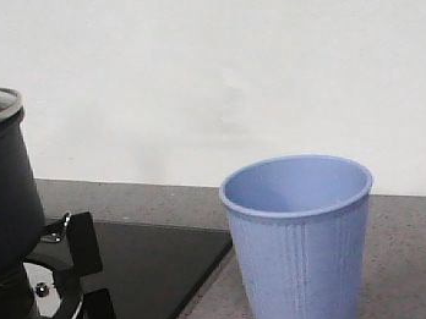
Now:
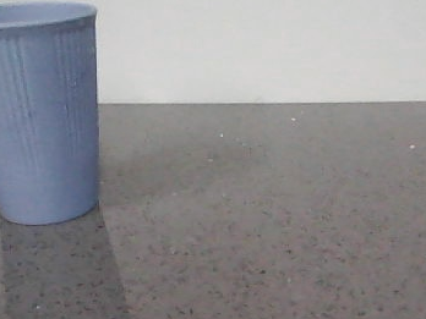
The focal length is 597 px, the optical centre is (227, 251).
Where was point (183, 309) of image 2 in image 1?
out of view
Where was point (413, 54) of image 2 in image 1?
out of view
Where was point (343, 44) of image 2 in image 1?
out of view
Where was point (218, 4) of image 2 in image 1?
out of view
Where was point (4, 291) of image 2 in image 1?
out of view
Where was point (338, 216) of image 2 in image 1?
out of view
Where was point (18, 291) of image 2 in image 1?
out of view
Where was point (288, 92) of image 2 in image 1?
out of view
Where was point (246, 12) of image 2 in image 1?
out of view
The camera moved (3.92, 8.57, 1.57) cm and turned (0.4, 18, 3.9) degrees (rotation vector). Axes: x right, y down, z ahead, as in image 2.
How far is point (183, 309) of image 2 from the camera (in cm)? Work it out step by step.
In image 1: out of view, so can't triangulate
Depth ≈ 25.7 cm
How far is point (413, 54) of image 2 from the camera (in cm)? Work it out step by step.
In image 1: out of view, so can't triangulate
Depth ≈ 53.7 cm
